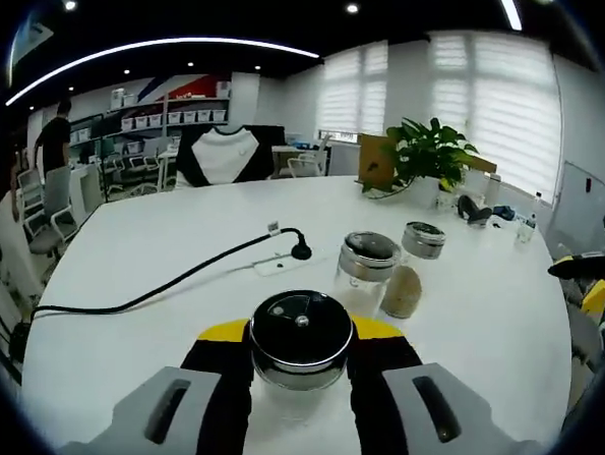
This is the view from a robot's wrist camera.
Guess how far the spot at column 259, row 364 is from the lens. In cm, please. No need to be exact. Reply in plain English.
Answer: I'd estimate 8 cm.
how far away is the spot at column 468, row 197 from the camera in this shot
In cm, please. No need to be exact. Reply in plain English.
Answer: About 70 cm from the camera.
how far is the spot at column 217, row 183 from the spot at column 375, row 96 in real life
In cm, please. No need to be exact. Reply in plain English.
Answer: I get 288 cm.
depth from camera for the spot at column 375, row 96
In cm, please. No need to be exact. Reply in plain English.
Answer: Its depth is about 263 cm.
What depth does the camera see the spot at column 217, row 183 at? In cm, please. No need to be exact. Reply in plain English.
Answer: 91 cm from the camera.
